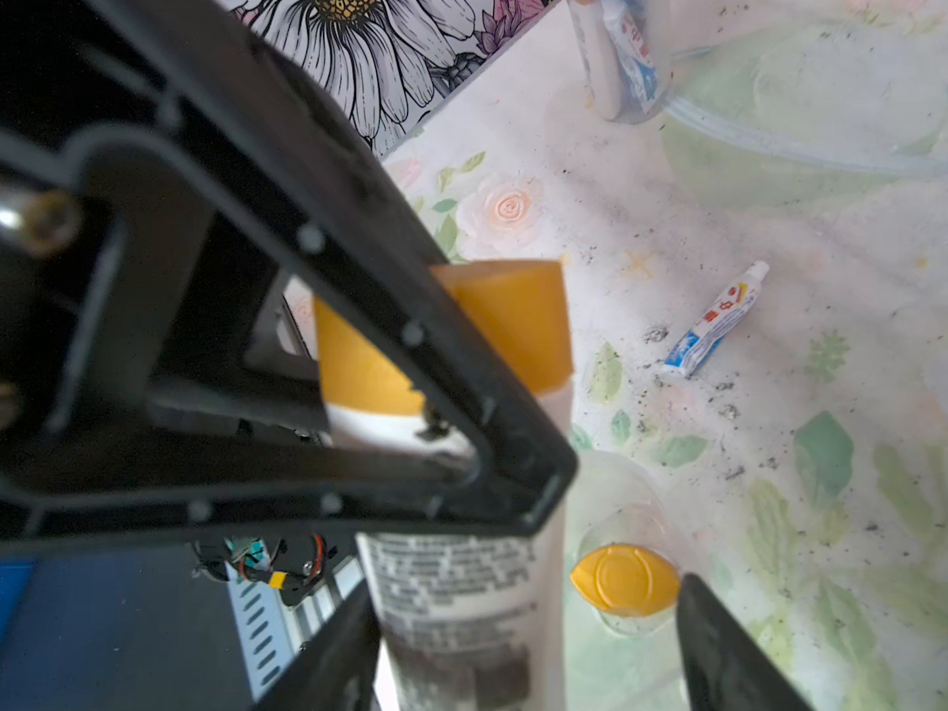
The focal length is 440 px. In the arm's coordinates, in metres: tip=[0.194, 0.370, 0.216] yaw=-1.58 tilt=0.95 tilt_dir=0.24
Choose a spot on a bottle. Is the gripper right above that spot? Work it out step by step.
Bottle: at (454, 586)
Going straight down, the gripper lands at: (529, 595)
Gap right in the picture: about -0.001 m
Gap up in the picture: about 0.002 m
Picture right, in the arm's axes = (cos(yaw), sin(yaw)) = (cos(-1.58), sin(-1.58)) = (-0.009, -1.000)
Picture up, in the arm's axes = (-sin(yaw), cos(yaw)) = (1.000, -0.009)
Move = gap right * picture right + gap up * picture up = -0.001 * (-0.009, -1.000) + 0.002 * (1.000, -0.009) = (0.002, 0.001) m
New position = tip + move = (0.194, 0.370) + (0.002, 0.001) = (0.196, 0.371) m
Distance to move = sqrt(0.002^2 + 0.001^2) = 0.002 m
Lined up (within 0.02 m)? 0.002 < 0.02, so yes
